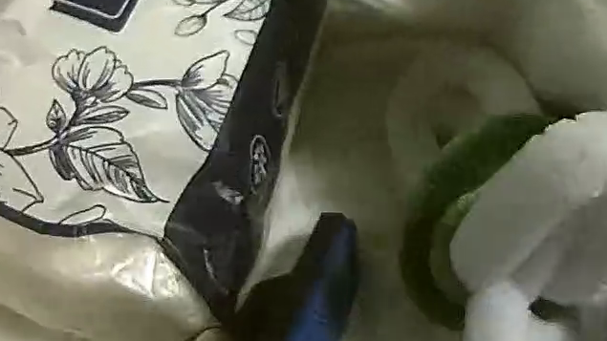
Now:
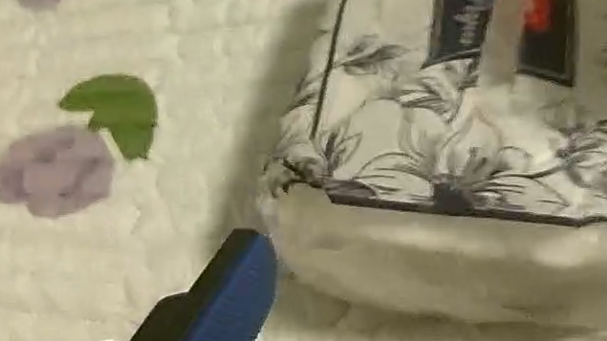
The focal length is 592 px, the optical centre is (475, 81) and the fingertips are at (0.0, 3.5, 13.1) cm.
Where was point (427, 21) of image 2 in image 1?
out of view
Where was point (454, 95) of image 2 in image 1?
out of view
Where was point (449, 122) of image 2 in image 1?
out of view
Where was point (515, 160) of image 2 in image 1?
[0, 127]
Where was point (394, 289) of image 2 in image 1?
out of view
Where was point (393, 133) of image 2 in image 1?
out of view
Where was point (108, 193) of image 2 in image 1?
out of view
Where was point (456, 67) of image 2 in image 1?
out of view
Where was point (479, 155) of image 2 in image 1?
out of view
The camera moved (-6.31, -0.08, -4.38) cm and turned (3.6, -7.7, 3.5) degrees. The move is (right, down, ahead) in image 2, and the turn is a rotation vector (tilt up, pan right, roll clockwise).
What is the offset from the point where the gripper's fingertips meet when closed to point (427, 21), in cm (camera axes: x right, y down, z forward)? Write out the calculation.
In image 1: out of view, so can't triangulate
Estimated depth ~ 13.9 cm
Right of the camera = (x - centre x) * depth / focal length = (427 - 475) * 13.9 / 592 = -1.1 cm
Down from the camera = (y - centre y) * depth / focal length = (21 - 81) * 13.9 / 592 = -1.4 cm
From the fingertips = (right, down, depth) - fingertips = (-1.1, -1.4, 13.9) - (0.0, 3.5, 13.1) = (-1.1, -4.9, 0.8) cm
If I closed now, would that point be between the fingertips? no
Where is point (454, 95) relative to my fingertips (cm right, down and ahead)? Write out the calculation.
In image 1: out of view, so can't triangulate
Estimated depth ~ 12.2 cm
Right of the camera = (x - centre x) * depth / focal length = (454 - 475) * 12.2 / 592 = -0.4 cm
Down from the camera = (y - centre y) * depth / focal length = (95 - 81) * 12.2 / 592 = 0.3 cm
From the fingertips = (right, down, depth) - fingertips = (-0.4, 0.3, 12.2) - (0.0, 3.5, 13.1) = (-0.4, -3.2, -0.9) cm
If I closed now, would that point be between the fingertips? no
